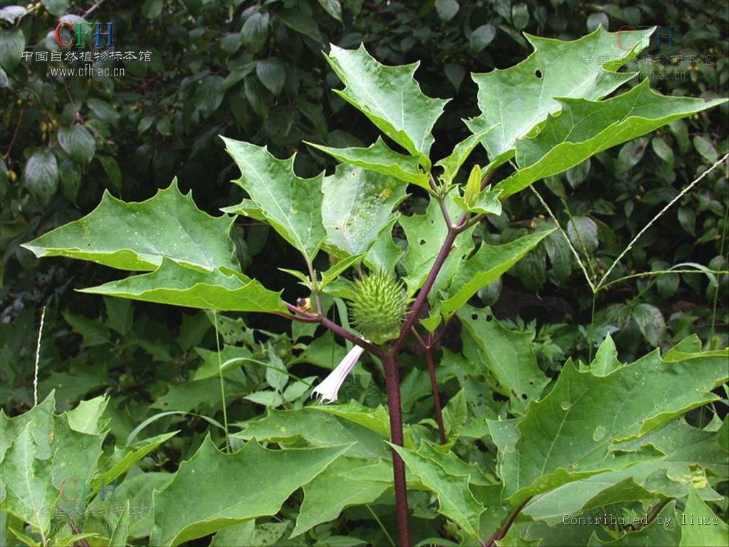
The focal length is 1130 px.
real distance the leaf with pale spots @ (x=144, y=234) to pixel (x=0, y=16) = 416 mm
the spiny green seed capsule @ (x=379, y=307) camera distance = 654 mm
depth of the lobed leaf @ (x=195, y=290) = 604 mm
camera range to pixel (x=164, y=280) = 621 mm
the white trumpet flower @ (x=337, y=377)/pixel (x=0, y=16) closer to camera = the white trumpet flower @ (x=337, y=377)
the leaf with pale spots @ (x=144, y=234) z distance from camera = 674 mm
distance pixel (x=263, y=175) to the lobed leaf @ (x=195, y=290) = 111 mm
